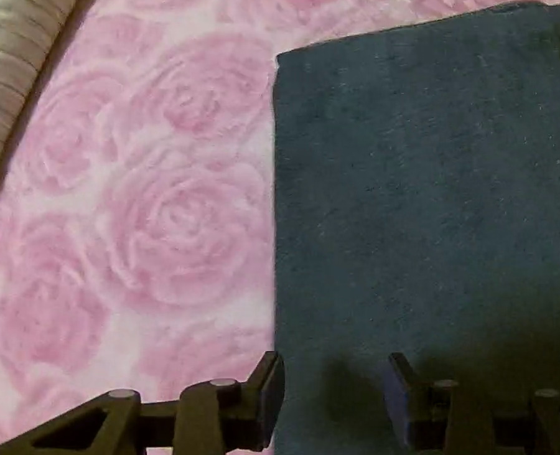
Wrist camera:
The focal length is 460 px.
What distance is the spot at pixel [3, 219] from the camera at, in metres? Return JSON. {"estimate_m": 0.380}
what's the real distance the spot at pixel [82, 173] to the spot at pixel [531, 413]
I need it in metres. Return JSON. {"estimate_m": 0.362}
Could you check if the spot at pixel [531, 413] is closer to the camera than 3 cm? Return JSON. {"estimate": false}
